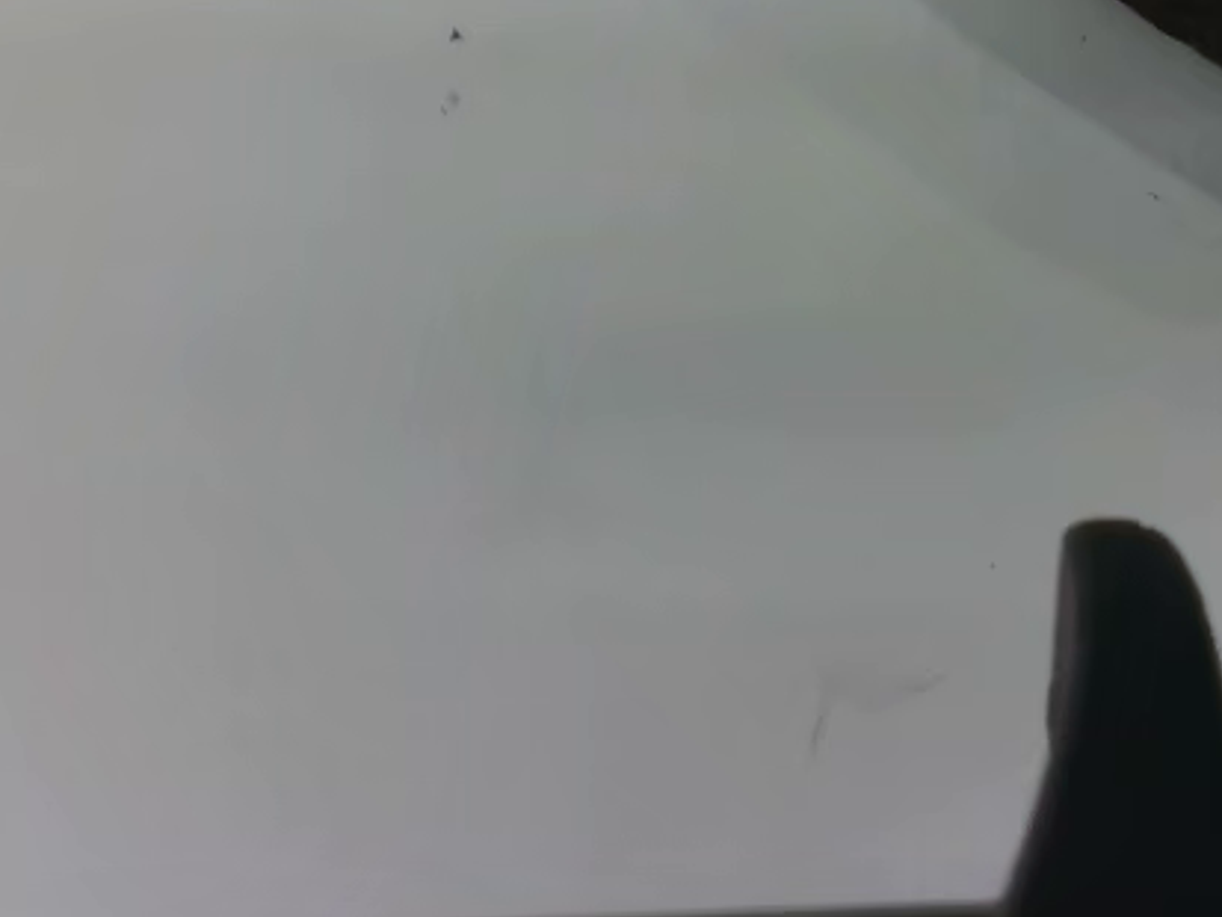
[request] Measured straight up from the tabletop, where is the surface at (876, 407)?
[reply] 0 mm
